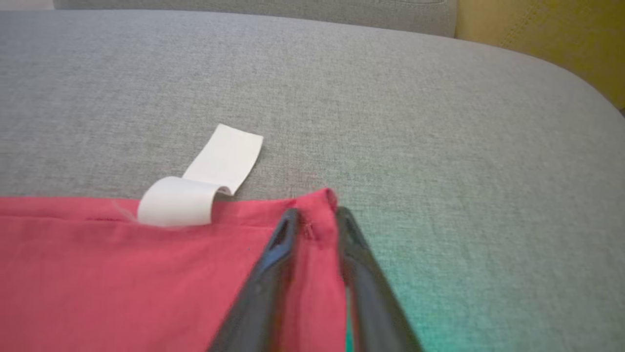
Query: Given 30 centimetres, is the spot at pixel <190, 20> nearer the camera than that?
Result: yep
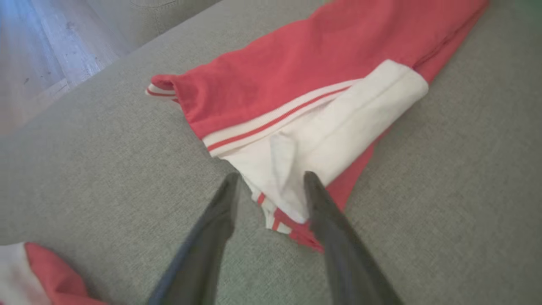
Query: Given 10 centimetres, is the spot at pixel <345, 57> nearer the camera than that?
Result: nope
